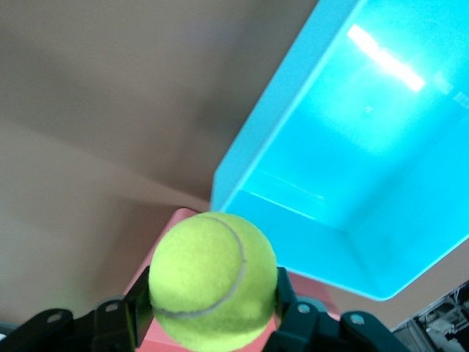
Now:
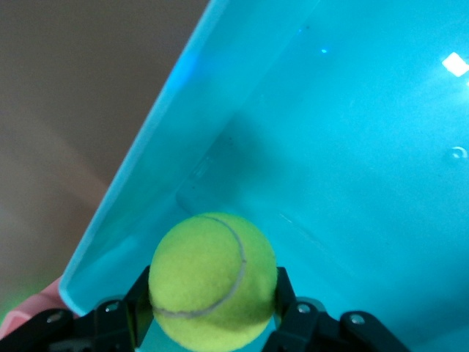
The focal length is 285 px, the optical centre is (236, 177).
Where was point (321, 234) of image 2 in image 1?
[316, 170]
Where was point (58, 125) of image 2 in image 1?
[127, 154]
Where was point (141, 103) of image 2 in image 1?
[195, 123]
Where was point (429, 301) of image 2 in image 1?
[375, 188]
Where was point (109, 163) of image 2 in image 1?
[172, 169]
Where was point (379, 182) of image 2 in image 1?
[341, 132]
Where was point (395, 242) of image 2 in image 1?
[354, 162]
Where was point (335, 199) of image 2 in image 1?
[320, 148]
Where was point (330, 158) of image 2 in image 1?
[314, 126]
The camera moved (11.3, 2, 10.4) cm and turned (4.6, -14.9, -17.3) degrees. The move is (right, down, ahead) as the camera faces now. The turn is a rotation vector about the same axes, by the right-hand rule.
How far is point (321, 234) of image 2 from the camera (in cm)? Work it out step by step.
Same point in image 1: (316, 170)
Lens distortion: small
Corrected for the turn = (316, 170) rotated by (-4.6, 14.9, 17.3) degrees = (398, 232)
Parallax in x = 398 − 321 = 77 px
Pixels from centre = 398 − 236 = 162 px
Depth = (focal length × move right − pixels from centre × move ahead) / parallax = (285 × 11.3 − 162 × 10.4) / 77 = (3220.5 − 1684.8) / 77 = 1535.7 / 77 = 19.9 cm
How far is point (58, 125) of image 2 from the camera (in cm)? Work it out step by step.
Same point in image 1: (127, 154)
Lens distortion: small
Corrected for the turn = (127, 154) rotated by (-4.6, 14.9, 17.3) degrees = (213, 159)
Parallax in x = 213 − 58 = 155 px
Pixels from centre = 213 − 236 = -23 px
Depth = (focal length × move right − pixels from centre × move ahead) / parallax = (285 × 11.3 − (-23) × 10.4) / 155 = (3220.5 − (-239.2)) / 155 = 3459.7 / 155 = 22.3 cm
